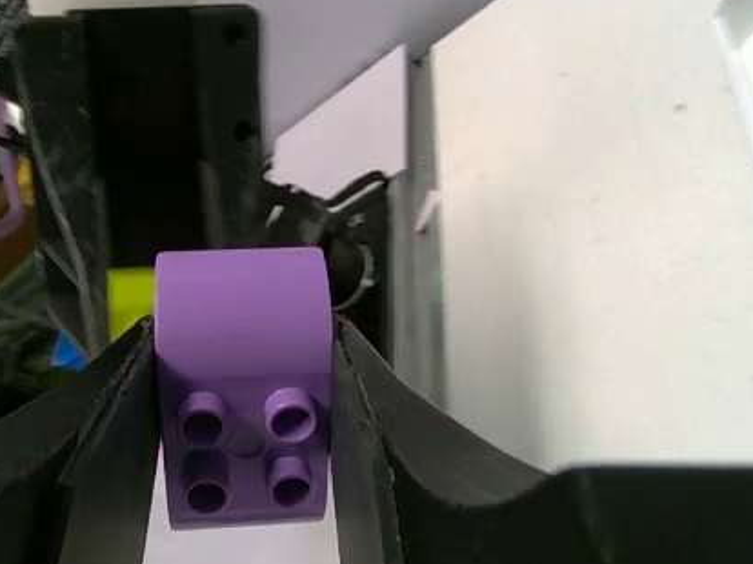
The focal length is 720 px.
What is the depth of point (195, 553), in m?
0.680
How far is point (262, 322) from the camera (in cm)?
12.8
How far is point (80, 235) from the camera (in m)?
0.211
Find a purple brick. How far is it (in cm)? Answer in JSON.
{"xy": [240, 315], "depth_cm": 12.8}
